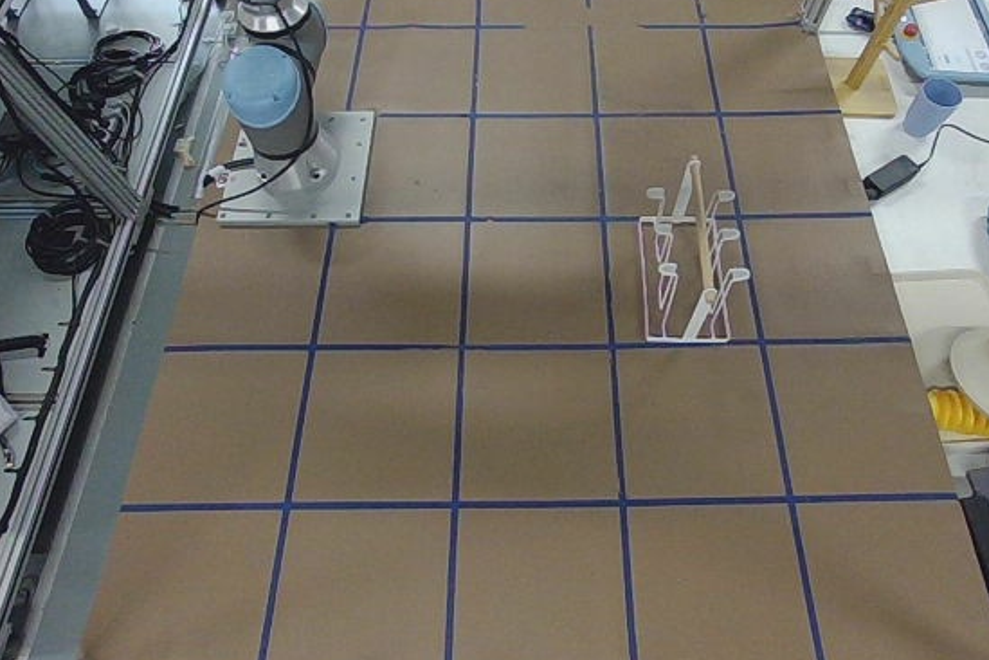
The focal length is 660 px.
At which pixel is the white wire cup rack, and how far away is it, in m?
(689, 293), 1.105 m
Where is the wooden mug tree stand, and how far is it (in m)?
(871, 89), 1.409 m
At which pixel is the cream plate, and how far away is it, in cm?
(984, 375), 107.4 cm
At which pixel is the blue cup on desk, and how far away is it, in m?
(937, 100), 1.304 m
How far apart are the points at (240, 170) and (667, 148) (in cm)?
79.7
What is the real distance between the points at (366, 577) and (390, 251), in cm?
51.0
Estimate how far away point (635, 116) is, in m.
1.296
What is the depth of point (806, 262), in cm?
113.2
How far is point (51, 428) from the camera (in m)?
1.659
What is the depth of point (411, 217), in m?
1.186
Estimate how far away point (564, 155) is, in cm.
125.3
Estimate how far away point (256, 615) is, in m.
0.879
